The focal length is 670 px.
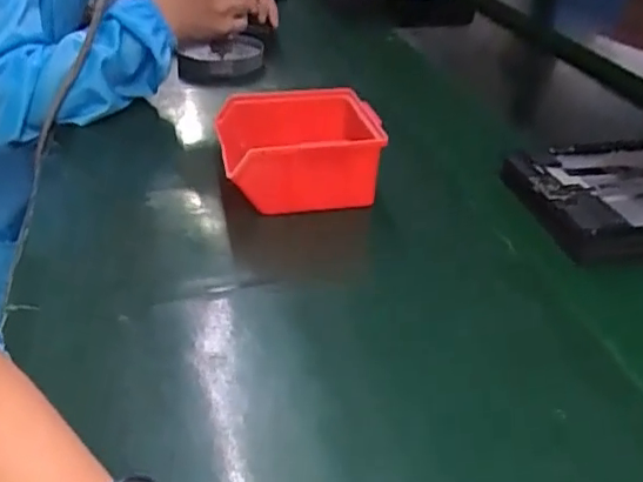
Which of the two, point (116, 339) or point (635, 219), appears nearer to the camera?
point (116, 339)

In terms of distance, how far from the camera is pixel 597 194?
57.7 centimetres

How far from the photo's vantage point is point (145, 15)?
0.681 metres

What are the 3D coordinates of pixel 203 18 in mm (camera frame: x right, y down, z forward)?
(-139, -262, 784)

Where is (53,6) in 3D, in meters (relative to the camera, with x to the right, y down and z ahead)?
(-0.290, -0.254, 0.713)

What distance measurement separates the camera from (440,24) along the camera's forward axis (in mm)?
1261

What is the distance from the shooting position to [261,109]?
0.627 metres

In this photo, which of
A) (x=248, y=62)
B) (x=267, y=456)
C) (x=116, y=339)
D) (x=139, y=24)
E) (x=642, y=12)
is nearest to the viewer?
(x=116, y=339)

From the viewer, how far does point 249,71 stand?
885 mm

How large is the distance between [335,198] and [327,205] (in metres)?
0.011

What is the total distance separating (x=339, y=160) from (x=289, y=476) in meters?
0.294

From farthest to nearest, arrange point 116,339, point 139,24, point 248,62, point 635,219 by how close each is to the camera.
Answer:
point 248,62
point 139,24
point 635,219
point 116,339

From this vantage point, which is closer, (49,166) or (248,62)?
(49,166)

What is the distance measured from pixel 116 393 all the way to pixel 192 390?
0.152 feet

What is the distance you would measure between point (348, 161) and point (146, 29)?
29.4 centimetres

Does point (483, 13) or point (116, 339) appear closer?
point (116, 339)

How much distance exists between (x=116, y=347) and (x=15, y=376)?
0.135 meters

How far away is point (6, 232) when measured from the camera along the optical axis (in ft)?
2.791

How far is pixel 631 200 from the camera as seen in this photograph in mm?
576

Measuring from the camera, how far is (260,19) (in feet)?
3.072

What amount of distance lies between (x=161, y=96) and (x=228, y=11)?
12.1 centimetres

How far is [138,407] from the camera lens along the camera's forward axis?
39.4cm

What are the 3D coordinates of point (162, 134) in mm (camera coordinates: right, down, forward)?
(-180, -121, 753)
